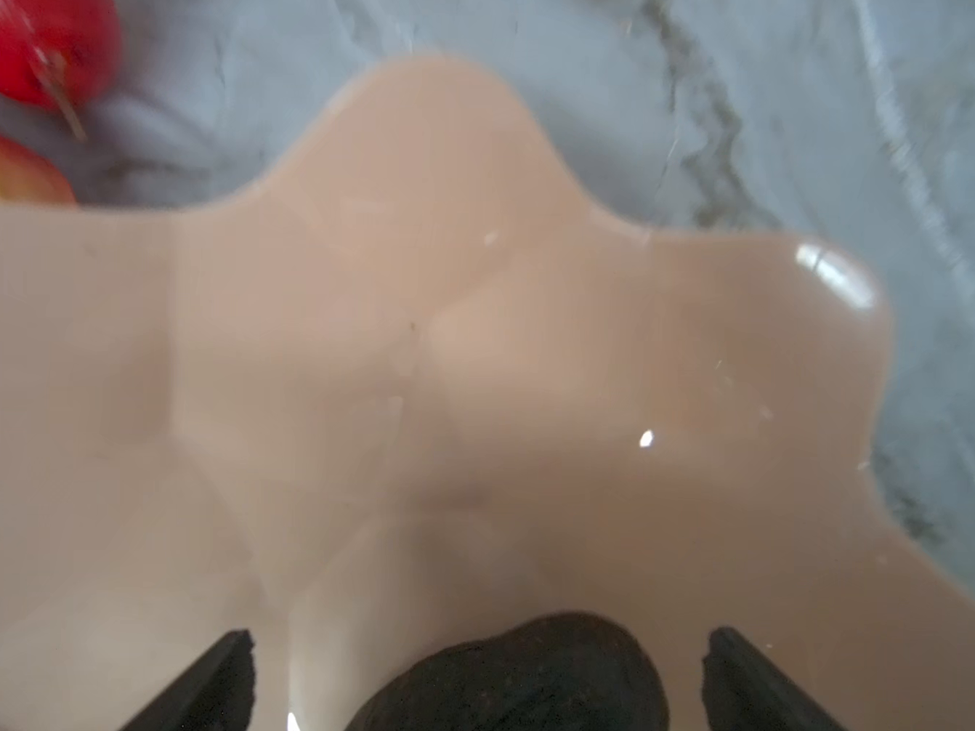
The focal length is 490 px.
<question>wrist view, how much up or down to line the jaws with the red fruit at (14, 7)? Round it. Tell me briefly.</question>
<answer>Looks like 4 inches up.</answer>
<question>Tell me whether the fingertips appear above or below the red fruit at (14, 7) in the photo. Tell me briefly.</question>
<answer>In the photo, the fingertips are below the red fruit at (14, 7).</answer>
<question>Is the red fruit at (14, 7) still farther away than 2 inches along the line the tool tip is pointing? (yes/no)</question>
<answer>Yes.</answer>
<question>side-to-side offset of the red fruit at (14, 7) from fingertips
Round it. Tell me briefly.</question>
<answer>For the red fruit at (14, 7): 4 inches left.</answer>
